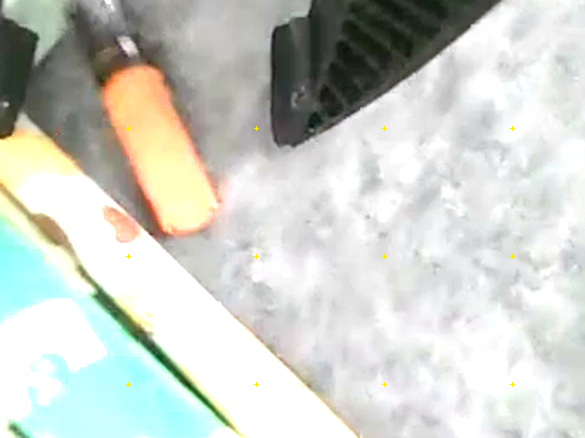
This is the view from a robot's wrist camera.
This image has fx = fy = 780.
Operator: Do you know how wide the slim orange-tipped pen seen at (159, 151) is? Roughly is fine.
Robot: Maybe 0.01 metres.
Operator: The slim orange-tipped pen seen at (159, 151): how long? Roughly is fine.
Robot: I'd say 0.03 metres.
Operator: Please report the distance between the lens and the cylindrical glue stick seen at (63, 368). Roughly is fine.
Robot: 0.11 metres, roughly.
